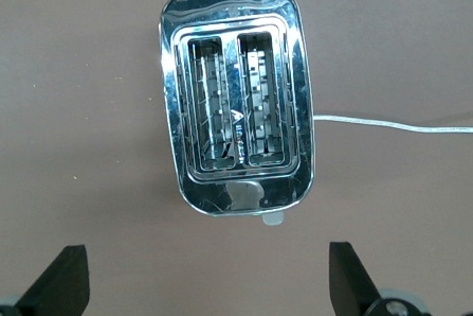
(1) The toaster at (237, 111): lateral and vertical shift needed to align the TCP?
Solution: right 14mm, up 18mm
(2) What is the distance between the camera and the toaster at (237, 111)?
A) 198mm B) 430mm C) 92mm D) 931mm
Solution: B
